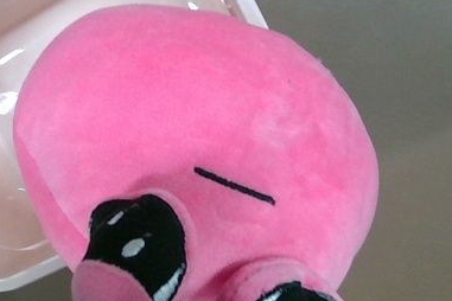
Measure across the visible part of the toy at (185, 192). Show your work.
Actual size ≈ 13.9 cm
Edge pixels: (41, 218), (375, 159)
Size in the image = √((375 − 41)² + (218 − 159)²) = 339 px
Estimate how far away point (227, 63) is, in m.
0.179
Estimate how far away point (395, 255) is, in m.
0.493
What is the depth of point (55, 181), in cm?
18.0
